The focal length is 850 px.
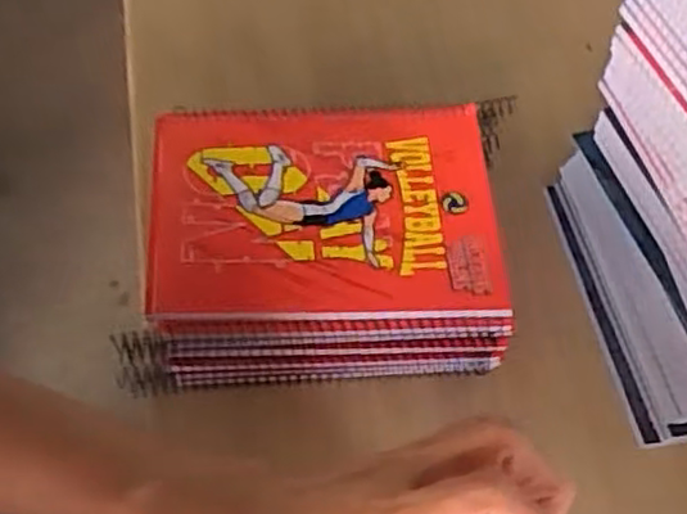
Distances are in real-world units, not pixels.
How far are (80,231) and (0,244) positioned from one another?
17.4cm

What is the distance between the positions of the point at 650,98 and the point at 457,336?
16.6cm

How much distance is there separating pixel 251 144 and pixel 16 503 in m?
0.253

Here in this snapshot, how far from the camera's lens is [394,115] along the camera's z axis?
54.9 centimetres

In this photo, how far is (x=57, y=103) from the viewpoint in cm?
212.8

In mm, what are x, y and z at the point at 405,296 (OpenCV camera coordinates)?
(34, 22, 478)

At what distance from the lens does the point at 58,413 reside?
399 millimetres

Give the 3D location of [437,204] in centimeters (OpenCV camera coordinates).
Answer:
(5.6, -3.1, 51.7)

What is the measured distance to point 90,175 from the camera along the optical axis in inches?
77.57

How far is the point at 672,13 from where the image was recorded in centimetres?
45.3

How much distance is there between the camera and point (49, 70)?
218.5 centimetres

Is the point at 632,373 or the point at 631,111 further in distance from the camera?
the point at 632,373

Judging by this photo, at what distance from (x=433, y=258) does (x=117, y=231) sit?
1438 mm

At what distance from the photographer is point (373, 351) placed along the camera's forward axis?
1.623ft

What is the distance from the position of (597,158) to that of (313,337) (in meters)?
0.215

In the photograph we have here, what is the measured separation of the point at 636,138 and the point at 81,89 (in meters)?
1.886

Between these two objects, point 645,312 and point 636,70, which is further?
point 645,312

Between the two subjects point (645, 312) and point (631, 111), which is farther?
point (645, 312)

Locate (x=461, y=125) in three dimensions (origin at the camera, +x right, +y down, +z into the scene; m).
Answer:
(0.074, -0.082, 0.545)

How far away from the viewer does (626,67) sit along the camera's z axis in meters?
0.487

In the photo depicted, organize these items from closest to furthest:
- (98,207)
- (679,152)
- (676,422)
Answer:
(679,152) < (676,422) < (98,207)

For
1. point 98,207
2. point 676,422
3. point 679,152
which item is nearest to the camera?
point 679,152

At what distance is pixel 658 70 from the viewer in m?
0.467
